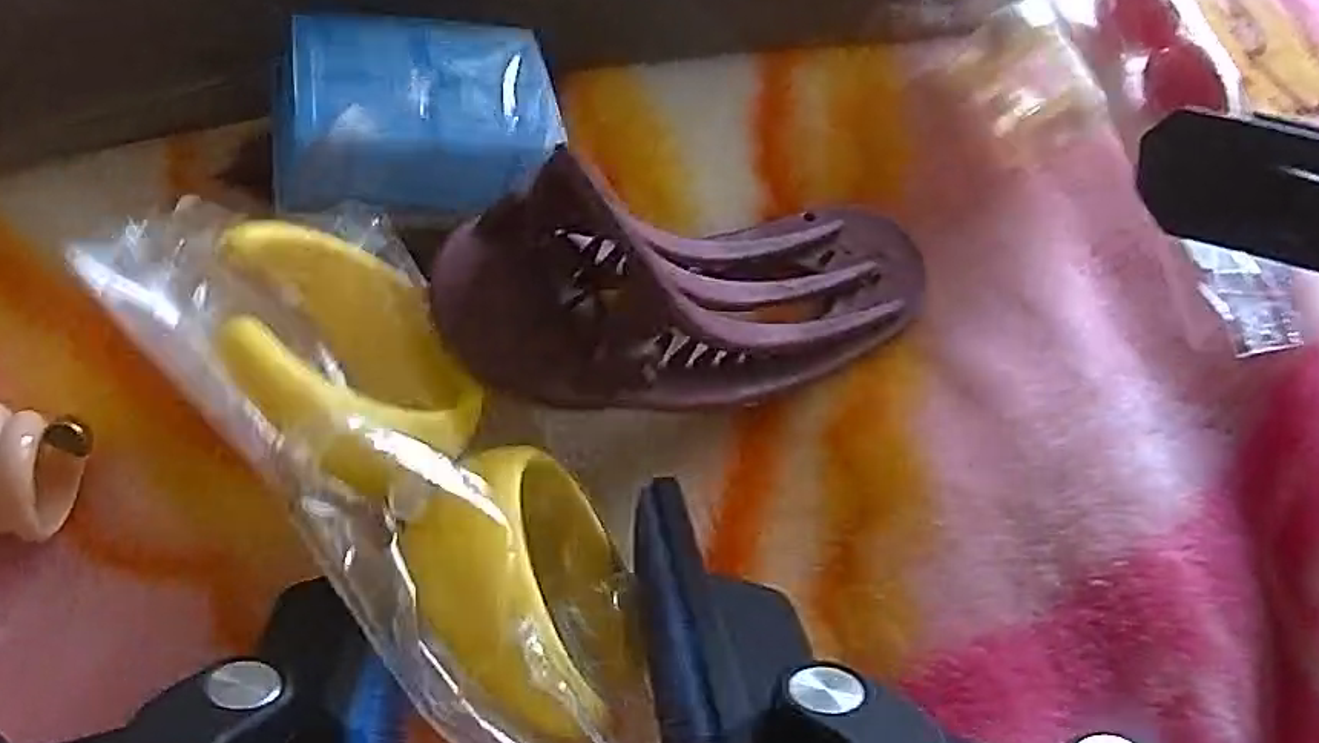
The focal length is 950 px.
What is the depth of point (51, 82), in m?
0.135
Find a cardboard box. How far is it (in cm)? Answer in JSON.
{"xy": [71, 103], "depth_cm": 14.0}
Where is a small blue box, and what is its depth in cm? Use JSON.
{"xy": [408, 118], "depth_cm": 13.5}
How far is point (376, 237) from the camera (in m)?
0.127
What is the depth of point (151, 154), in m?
0.153
